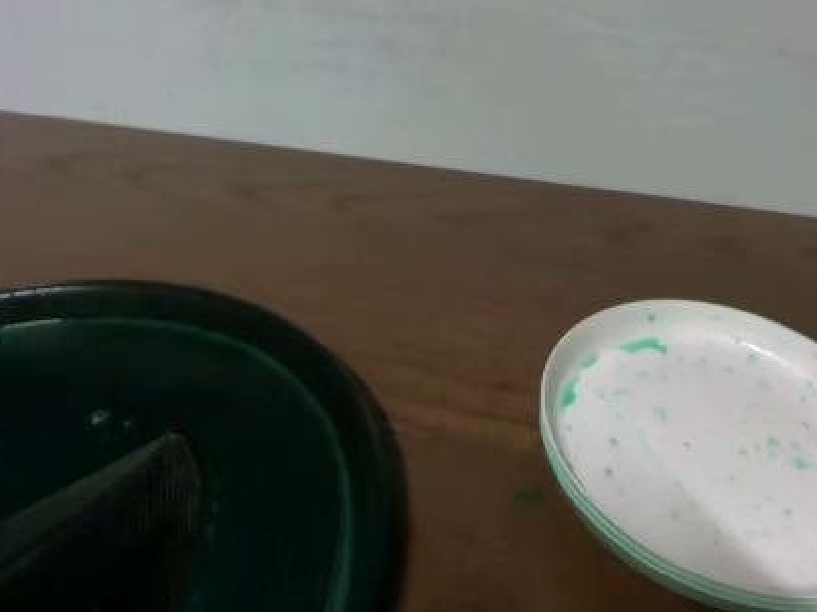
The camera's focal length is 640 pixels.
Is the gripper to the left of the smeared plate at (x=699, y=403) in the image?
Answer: Yes
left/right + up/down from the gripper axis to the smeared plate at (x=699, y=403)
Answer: 10.5 cm to the right; 14.6 cm down
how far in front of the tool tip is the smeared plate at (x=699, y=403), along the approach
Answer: 21.0 cm
